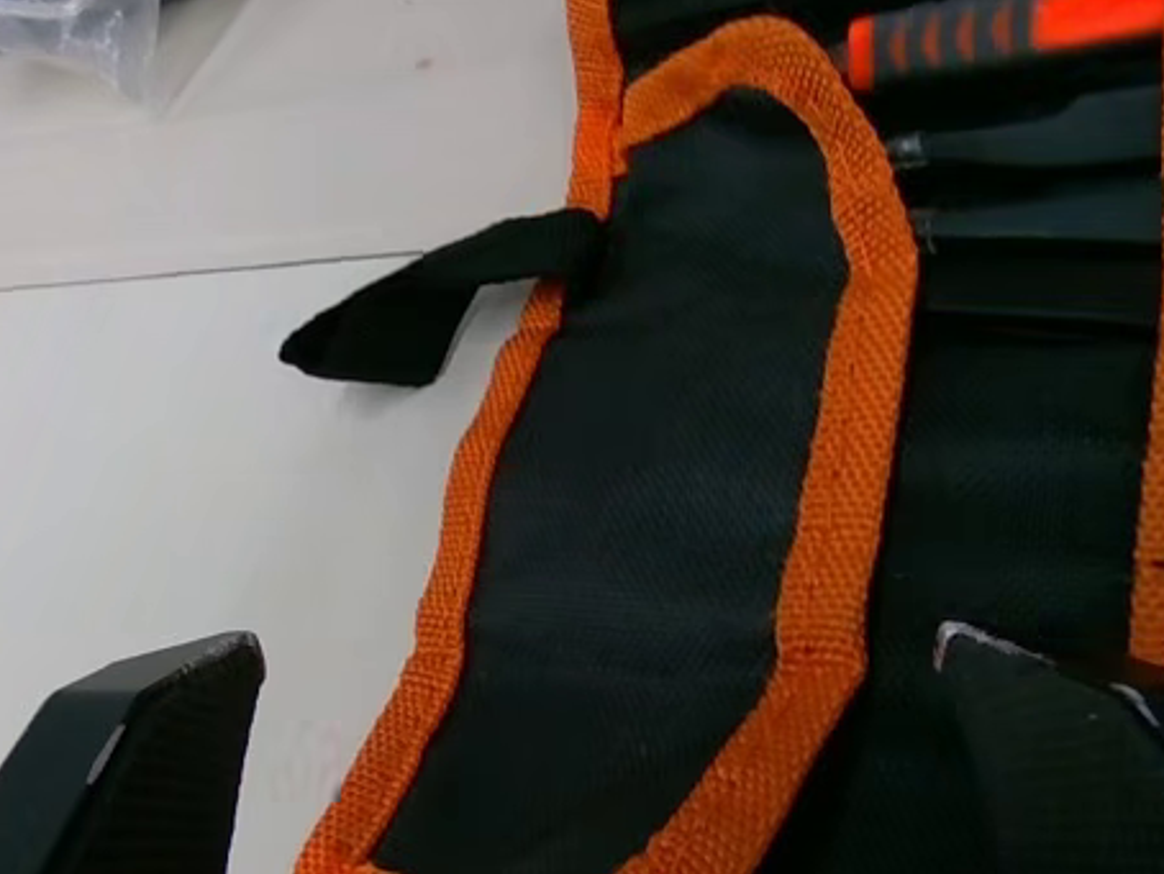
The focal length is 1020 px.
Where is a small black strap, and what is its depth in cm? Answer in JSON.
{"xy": [388, 334], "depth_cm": 18.5}
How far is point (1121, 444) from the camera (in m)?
0.118
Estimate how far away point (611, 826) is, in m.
0.120
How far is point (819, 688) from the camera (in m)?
0.118
